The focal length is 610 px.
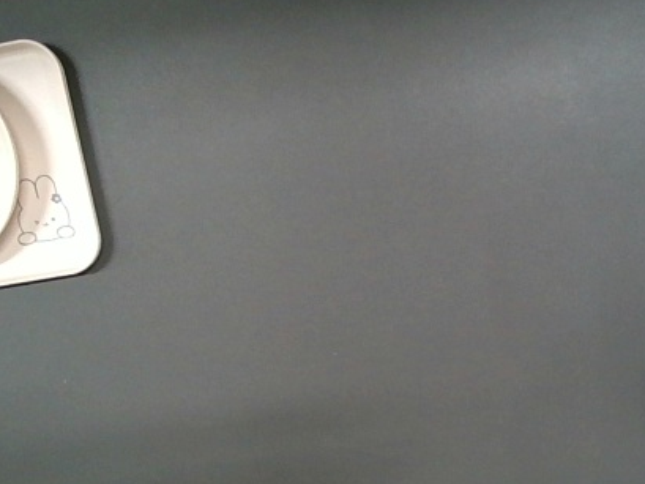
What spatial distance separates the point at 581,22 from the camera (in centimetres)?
53.8

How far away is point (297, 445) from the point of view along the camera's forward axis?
1.985 feet

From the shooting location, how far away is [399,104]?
22.36 inches

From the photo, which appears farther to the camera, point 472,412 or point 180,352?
point 180,352

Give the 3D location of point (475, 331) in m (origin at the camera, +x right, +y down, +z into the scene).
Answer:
(0.146, 0.086, 0.569)

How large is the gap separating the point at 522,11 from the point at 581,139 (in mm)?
125

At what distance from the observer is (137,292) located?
62.1cm

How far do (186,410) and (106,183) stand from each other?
0.779 feet

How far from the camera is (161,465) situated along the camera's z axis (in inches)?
24.77

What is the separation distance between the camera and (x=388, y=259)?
0.58 metres

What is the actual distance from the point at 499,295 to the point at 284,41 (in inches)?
12.11

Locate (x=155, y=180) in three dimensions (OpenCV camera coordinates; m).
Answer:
(-0.159, -0.058, 0.611)

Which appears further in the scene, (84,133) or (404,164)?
(84,133)

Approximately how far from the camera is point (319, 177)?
1.917ft

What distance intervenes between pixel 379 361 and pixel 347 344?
35 millimetres

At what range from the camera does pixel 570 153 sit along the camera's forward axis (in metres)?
0.55

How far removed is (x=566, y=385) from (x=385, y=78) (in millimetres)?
336

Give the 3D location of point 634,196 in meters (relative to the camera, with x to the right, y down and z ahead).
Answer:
(0.285, -0.043, 0.538)

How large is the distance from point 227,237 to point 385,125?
0.18 m

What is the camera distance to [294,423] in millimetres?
604

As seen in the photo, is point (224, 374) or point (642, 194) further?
point (224, 374)
